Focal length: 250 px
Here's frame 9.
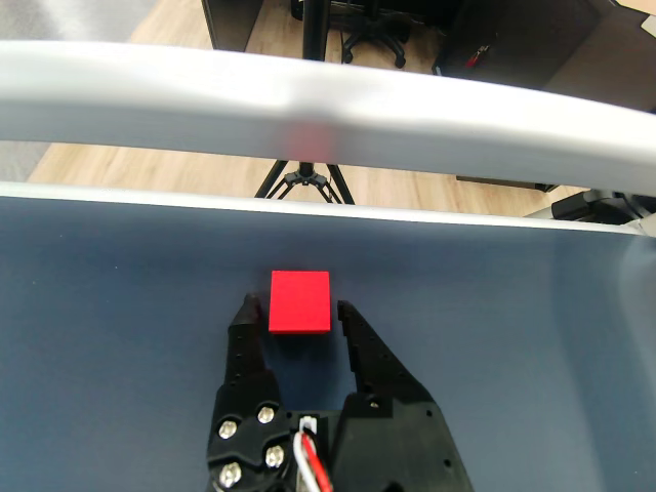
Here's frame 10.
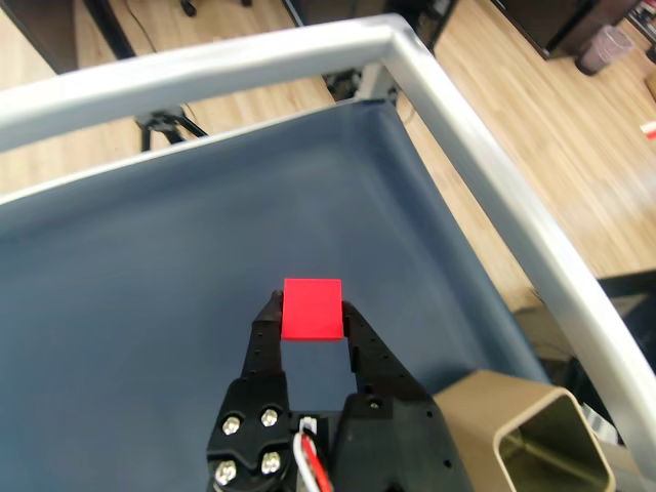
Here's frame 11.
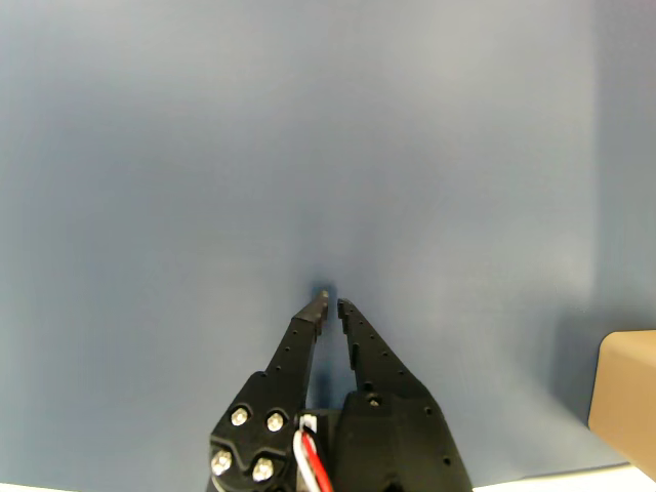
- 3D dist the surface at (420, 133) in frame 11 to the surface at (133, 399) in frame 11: 245 mm.
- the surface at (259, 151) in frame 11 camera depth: 157 mm.
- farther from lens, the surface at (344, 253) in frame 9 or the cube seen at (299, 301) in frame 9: The surface at (344, 253) in frame 9.
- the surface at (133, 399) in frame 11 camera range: 158 mm.
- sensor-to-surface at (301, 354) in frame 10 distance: 252 mm.
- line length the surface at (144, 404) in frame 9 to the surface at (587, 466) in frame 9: 262 mm.
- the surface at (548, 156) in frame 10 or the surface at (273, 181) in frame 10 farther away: The surface at (548, 156) in frame 10.
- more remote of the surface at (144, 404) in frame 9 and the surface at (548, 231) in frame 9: The surface at (548, 231) in frame 9.
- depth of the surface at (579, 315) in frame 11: 161 mm.
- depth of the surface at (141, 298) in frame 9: 159 mm.
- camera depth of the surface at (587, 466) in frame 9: 144 mm.
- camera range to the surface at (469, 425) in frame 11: 160 mm.
